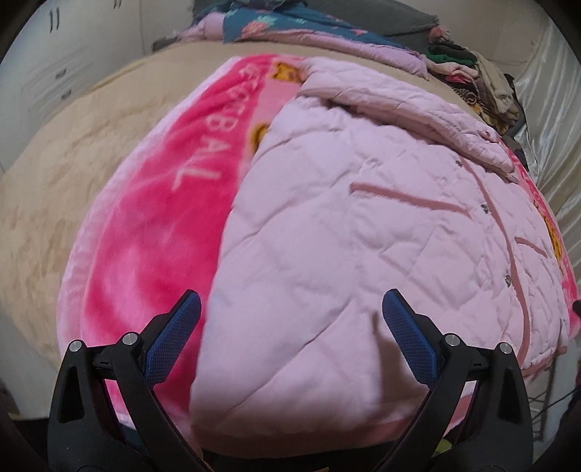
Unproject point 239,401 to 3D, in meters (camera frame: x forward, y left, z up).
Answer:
(0.079, 0.024, -0.079)

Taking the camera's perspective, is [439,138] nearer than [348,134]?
No

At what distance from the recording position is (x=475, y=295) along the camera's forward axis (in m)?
0.12

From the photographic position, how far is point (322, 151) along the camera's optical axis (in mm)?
193

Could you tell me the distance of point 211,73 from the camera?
18.42 inches

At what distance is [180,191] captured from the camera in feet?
0.60

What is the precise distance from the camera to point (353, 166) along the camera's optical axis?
19.2 cm

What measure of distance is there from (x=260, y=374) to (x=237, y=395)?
0.052 ft

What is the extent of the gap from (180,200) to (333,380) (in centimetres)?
17.9

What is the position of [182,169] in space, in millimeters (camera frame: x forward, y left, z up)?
(200, 108, 62)

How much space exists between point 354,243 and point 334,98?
239mm

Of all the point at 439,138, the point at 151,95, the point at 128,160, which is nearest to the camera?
the point at 128,160

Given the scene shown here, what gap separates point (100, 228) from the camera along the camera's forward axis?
159 millimetres

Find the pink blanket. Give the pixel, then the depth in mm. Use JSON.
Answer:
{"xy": [153, 225], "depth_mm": 165}

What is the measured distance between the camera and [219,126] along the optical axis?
0.26 metres

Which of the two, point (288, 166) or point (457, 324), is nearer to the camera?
point (457, 324)

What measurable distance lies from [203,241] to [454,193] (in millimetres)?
262

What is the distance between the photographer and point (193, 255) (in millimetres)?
156

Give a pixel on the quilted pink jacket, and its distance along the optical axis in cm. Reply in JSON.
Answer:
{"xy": [363, 225], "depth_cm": 15.4}
